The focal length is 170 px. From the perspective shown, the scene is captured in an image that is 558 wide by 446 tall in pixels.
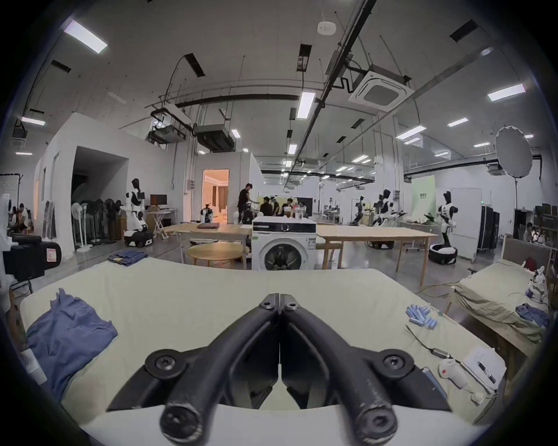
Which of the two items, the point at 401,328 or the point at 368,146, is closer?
the point at 401,328

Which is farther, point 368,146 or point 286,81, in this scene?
point 368,146

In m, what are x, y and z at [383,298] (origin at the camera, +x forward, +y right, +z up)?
(0.649, 0.511, -0.368)

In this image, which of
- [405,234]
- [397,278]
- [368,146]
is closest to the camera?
[405,234]

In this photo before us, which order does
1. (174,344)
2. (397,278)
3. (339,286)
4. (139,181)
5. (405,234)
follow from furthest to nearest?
(139,181) > (397,278) > (405,234) > (339,286) > (174,344)

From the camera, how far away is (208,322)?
48.2 cm

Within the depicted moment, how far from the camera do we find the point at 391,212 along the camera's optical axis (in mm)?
3562

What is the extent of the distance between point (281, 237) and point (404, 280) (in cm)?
199.1

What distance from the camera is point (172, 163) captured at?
520.6cm

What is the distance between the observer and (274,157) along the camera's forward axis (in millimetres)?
7637

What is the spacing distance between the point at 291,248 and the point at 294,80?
456.6cm

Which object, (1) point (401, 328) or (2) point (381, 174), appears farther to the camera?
(2) point (381, 174)

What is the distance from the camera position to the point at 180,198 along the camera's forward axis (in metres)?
5.367

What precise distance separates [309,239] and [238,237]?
651 millimetres

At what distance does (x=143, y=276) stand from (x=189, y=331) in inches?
22.01

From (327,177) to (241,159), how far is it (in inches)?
154.03

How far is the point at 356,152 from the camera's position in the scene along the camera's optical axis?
23.047 feet

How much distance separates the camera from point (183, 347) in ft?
1.113

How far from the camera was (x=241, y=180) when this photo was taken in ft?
20.227

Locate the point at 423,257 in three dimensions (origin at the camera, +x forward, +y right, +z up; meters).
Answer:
(2.823, 3.357, -0.792)

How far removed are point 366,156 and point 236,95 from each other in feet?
19.423

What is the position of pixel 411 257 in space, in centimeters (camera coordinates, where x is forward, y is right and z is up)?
(285.1, 296.2, -76.5)

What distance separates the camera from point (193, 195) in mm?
6029
